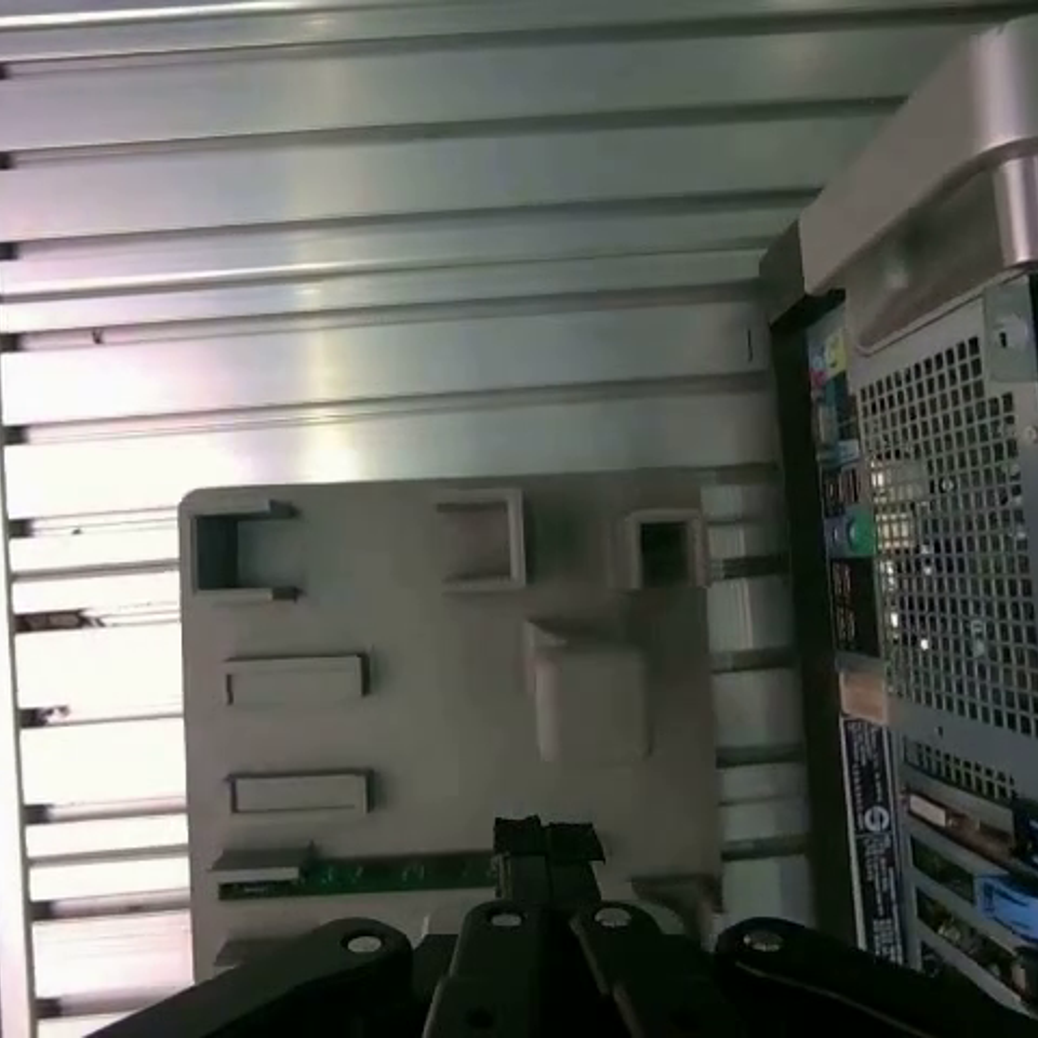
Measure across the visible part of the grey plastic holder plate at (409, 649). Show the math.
Actual span ≈ 21.4 cm
Opposite edges: (187, 733), (710, 711)
Apparent span = √((710 − 187)² + (733 − 711)²) = 523 px
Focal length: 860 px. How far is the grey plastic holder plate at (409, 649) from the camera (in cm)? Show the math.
Depth = focal length × actual span ÷ apparent span = 860 × 21.4 ÷ 523 = 35.2 cm
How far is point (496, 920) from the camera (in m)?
0.115
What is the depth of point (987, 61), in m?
0.206
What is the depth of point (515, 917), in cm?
11.6
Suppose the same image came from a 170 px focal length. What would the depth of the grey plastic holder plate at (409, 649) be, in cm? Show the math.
Depth = focal length × actual span ÷ apparent span = 170 × 21.4 ÷ 523 = 7.0 cm
